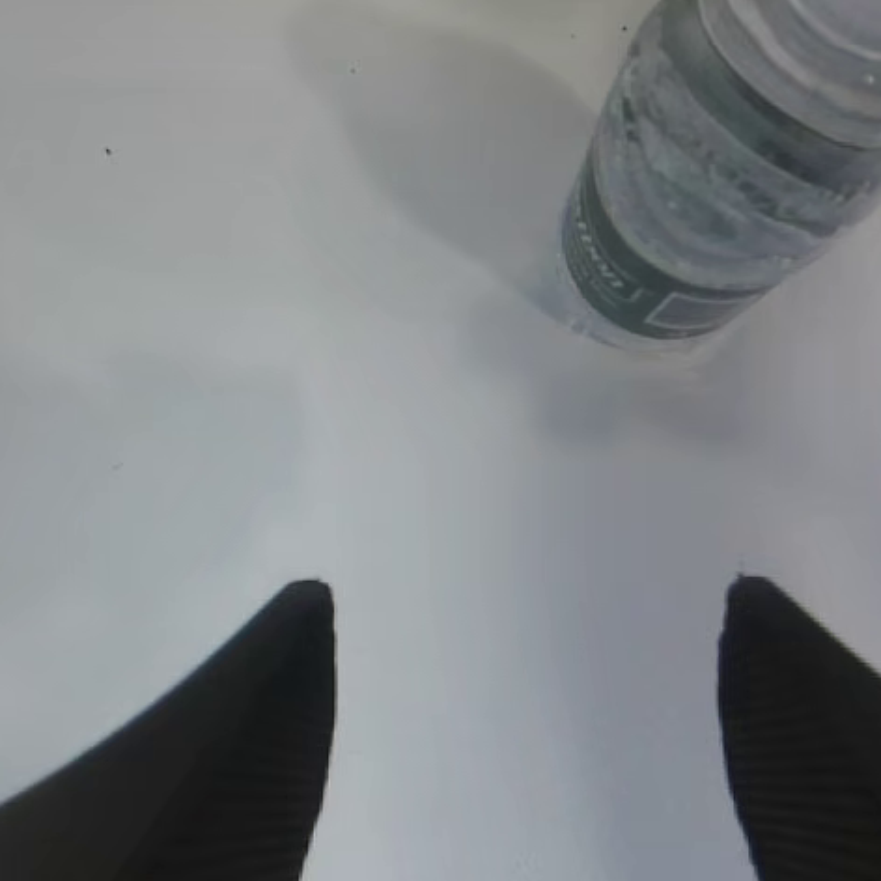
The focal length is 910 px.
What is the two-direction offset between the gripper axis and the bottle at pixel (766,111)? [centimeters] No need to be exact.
Right: 4 centimeters / up: 6 centimeters

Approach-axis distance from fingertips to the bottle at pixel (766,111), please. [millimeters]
53 millimeters

